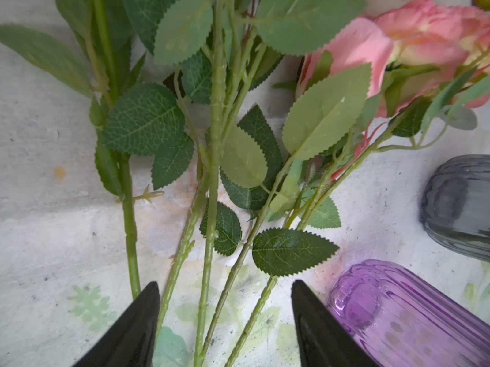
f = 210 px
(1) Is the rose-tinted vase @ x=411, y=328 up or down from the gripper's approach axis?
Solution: Shift down.
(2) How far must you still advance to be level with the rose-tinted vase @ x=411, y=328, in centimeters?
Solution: Something like 2.6 centimeters.
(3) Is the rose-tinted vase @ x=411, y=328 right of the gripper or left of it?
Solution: Should be right.
